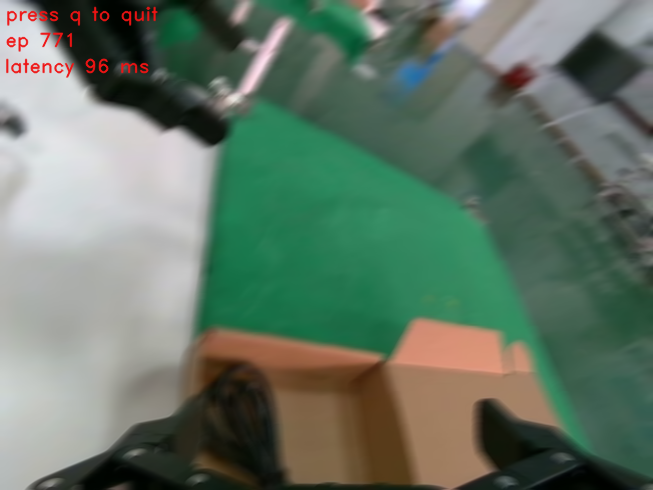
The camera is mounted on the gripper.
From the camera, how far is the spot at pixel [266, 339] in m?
Approx. 0.325 metres.

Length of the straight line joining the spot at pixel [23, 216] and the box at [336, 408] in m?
Approx. 0.321 metres.

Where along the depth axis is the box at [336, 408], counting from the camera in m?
Approx. 0.383 metres.

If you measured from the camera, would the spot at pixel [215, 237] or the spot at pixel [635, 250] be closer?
The spot at pixel [215, 237].

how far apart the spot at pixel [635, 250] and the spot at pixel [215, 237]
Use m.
Approx. 5.403 metres.

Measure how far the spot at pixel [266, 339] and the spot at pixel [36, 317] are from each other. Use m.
Approx. 0.170 metres.

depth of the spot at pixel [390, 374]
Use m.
Approx. 0.379 metres.

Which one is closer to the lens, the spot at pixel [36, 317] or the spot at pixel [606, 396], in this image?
The spot at pixel [36, 317].

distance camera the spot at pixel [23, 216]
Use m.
Approx. 0.328 metres.

